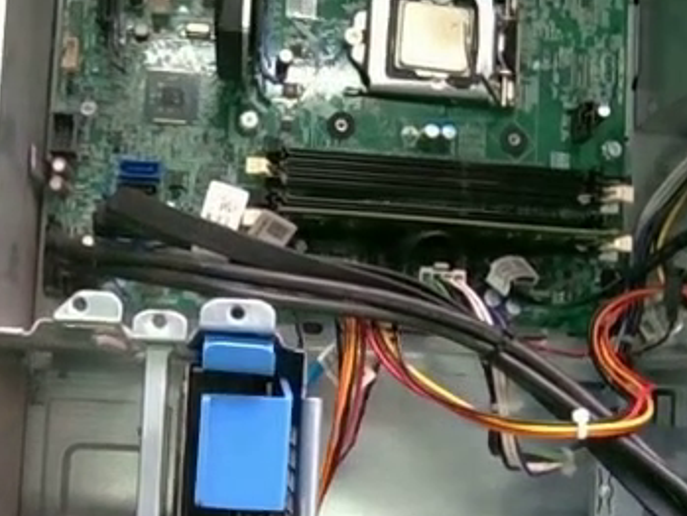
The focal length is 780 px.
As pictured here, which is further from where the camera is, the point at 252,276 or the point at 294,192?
the point at 294,192

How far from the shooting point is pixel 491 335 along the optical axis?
0.269 metres

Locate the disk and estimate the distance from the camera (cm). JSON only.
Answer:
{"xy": [235, 436], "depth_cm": 17.3}

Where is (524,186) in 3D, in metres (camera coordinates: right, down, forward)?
(0.075, -0.029, 0.339)

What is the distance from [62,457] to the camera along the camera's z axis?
0.309 m

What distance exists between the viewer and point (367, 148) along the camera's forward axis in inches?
13.28

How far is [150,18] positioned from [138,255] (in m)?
0.124

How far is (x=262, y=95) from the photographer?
1.094 feet

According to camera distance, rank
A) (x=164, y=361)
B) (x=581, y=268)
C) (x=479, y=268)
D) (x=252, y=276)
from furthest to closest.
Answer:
(x=581, y=268)
(x=479, y=268)
(x=252, y=276)
(x=164, y=361)

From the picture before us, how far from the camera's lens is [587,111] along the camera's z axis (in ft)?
1.142

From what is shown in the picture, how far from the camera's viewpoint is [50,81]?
12.59 inches

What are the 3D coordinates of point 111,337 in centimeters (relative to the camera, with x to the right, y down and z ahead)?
(-6.0, 2.1, 19.7)

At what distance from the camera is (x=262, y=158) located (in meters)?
0.313

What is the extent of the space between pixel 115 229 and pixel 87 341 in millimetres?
75

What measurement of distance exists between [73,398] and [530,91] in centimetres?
23.6

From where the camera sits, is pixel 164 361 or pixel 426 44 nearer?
pixel 164 361

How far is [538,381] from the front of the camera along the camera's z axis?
26.4cm

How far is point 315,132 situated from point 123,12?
0.094 meters
